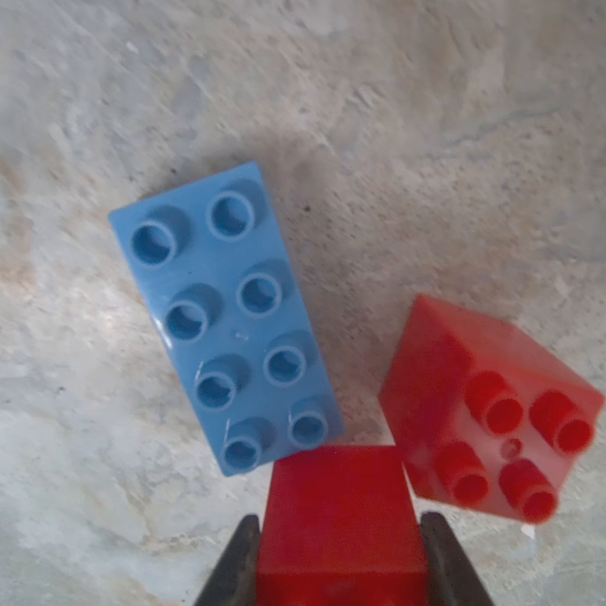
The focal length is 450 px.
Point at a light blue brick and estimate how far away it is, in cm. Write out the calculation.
Position in the image: (224, 314)
Edge pixels: (181, 187), (278, 459)
Apparent size = √((278 - 181)² + (459 - 187)²) = 289 px
Actual size ≈ 6.1 cm
Depth = focal length × actual size / apparent size = 450 × 6.1 / 289 = 9.5 cm
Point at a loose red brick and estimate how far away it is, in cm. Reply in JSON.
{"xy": [487, 410], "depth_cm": 8.4}
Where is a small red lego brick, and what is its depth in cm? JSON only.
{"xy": [337, 498], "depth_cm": 9.4}
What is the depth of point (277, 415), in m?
0.10
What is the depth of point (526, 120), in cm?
11.3
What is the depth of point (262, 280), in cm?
9.5
